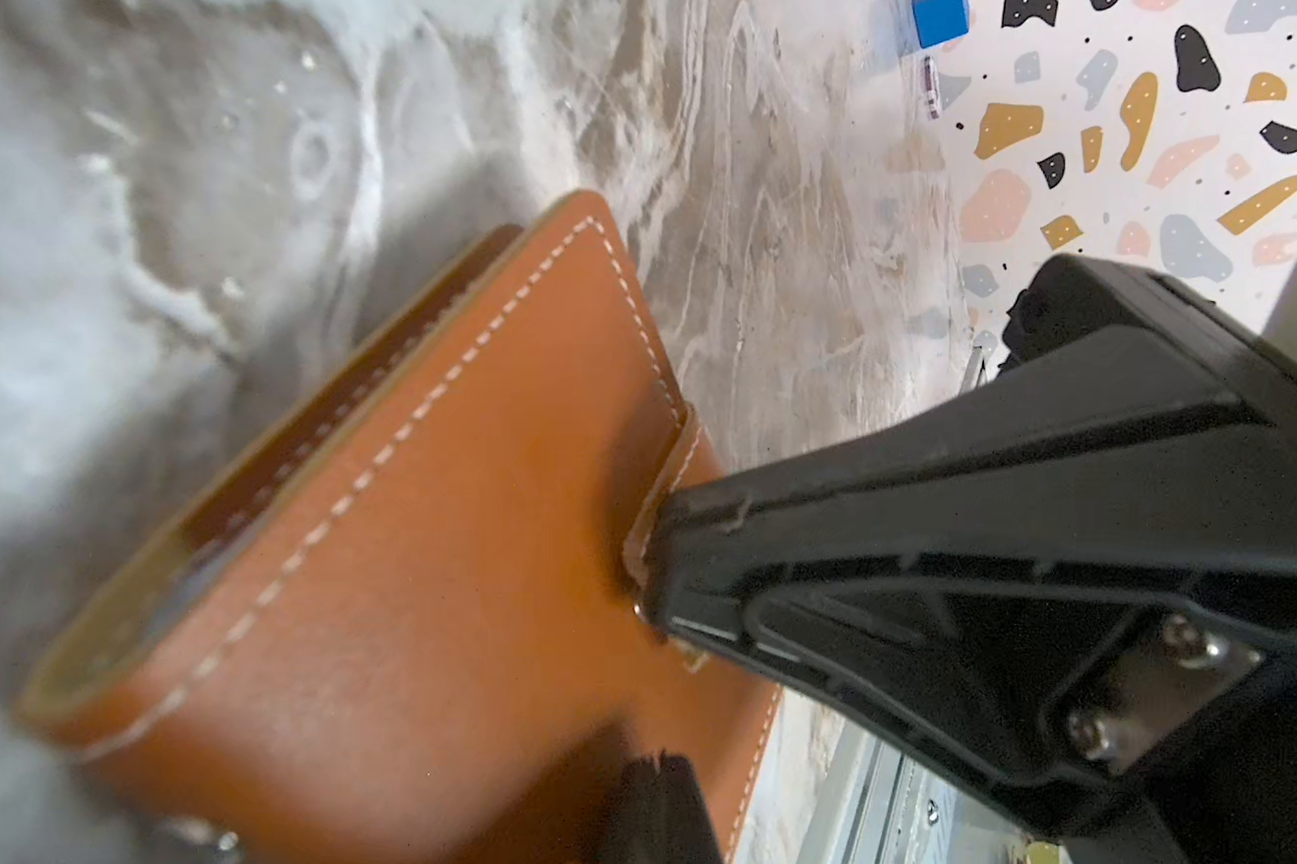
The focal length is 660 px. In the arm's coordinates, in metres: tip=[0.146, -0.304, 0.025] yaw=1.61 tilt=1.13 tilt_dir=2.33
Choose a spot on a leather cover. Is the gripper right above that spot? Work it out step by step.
Leather cover: at (368, 672)
Where the gripper would land: (567, 774)
Offset right in the picture ≈ -0.047 m
Offset up in the picture ≈ 0.023 m
Picture right, in the arm's axes = (cos(yaw), sin(yaw)) = (cos(1.61), sin(1.61)) = (-0.039, 0.999)
Picture up, in the arm's axes = (-sin(yaw), cos(yaw)) = (-0.999, -0.039)
Move = offset right × picture right + offset up × picture up = -0.047 × (-0.039, 0.999) + 0.023 × (-0.999, -0.039) = (-0.021, -0.048) m
Goal = tip + move = (0.146, -0.304) + (-0.021, -0.048) = (0.125, -0.352) m
Length of the move = √((-0.021)² + (-0.048)²) = 0.052 m
Lined up (within 0.02 m)? 0.052 ≥ 0.02, so no
